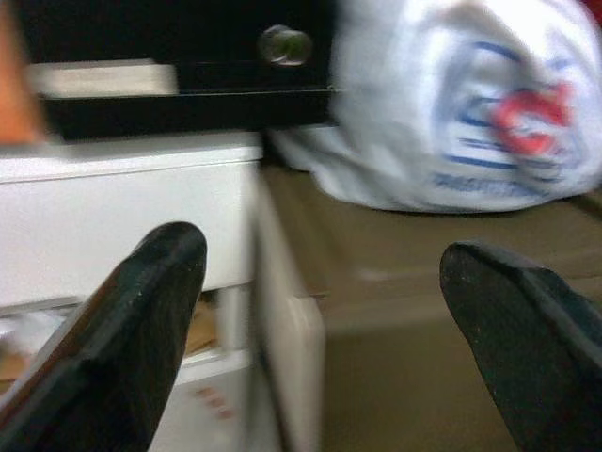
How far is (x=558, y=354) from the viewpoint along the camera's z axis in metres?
0.06

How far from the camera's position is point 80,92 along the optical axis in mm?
244

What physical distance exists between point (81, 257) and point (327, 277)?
0.22 m

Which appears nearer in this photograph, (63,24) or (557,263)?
(63,24)

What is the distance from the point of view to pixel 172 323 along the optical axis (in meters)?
0.08

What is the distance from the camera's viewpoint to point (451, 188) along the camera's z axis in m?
0.34

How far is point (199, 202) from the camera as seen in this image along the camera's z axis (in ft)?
1.12

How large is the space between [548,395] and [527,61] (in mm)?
316

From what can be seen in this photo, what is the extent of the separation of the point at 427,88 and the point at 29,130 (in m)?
0.29

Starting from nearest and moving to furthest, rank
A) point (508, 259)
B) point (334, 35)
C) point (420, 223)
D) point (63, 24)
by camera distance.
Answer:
point (508, 259) → point (63, 24) → point (334, 35) → point (420, 223)

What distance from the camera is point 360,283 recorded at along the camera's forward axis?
0.847 ft

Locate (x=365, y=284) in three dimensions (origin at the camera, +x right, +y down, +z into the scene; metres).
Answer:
(0.042, 0.040, 0.258)

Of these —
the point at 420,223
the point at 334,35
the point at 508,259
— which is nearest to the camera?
the point at 508,259

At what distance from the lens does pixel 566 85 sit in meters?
0.32

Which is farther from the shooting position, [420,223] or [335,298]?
[420,223]

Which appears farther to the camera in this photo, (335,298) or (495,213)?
(495,213)

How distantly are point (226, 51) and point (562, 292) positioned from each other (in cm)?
24.9

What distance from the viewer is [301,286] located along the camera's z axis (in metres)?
0.24

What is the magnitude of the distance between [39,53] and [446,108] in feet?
0.95

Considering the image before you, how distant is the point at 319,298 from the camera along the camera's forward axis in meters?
0.23

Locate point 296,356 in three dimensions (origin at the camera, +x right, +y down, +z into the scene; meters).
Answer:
(-0.004, 0.083, 0.244)

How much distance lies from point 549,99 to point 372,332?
0.825ft

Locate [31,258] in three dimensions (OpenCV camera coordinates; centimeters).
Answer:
(-22.6, 2.7, 31.8)
